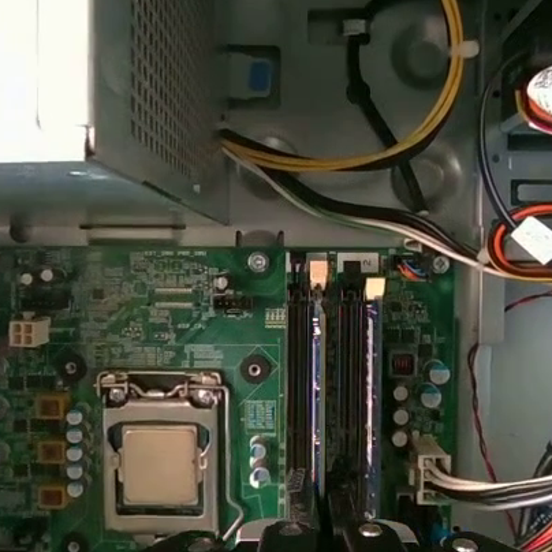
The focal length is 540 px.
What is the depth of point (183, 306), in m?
0.22
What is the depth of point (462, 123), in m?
0.23
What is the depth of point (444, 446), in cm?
21.2
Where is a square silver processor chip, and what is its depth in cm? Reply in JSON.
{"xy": [159, 470], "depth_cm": 21.5}
